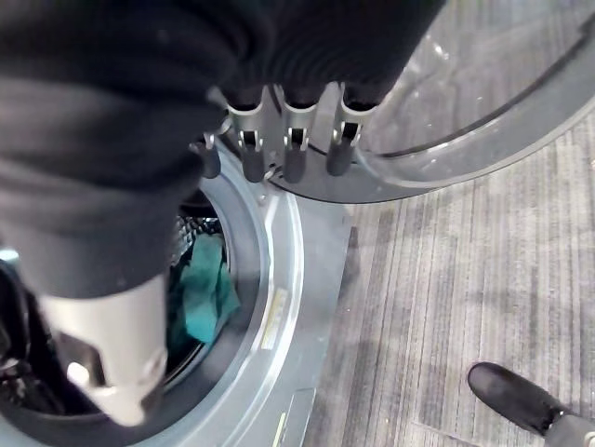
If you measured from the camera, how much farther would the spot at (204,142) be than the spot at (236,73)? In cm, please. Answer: 9.3
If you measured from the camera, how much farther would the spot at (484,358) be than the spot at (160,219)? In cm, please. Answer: 46.9
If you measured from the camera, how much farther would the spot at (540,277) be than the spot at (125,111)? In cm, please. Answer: 49.6
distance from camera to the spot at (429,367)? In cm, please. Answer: 58.4
